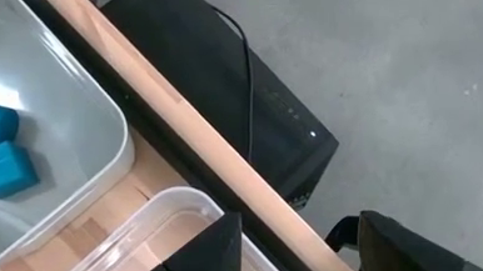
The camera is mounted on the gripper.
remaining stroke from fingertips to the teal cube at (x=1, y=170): 16 centimetres
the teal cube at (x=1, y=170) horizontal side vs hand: left
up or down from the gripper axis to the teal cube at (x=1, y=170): down
